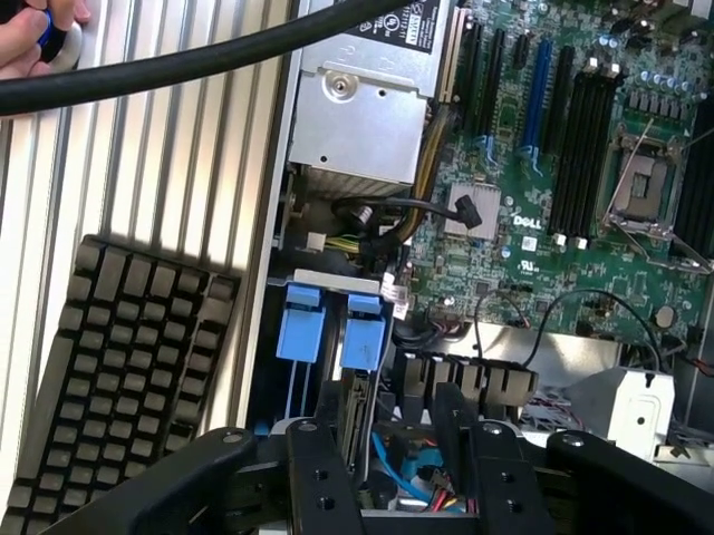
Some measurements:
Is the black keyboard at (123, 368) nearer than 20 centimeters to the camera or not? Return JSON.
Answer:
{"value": false}
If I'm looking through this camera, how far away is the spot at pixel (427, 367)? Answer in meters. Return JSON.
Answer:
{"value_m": 0.306}
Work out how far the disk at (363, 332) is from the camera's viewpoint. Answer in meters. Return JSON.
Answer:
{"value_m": 0.231}
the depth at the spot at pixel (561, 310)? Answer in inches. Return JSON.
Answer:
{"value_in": 15.6}
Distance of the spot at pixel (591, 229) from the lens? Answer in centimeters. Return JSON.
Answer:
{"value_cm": 39.3}
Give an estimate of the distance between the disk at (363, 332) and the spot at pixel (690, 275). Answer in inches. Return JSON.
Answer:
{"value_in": 14.4}
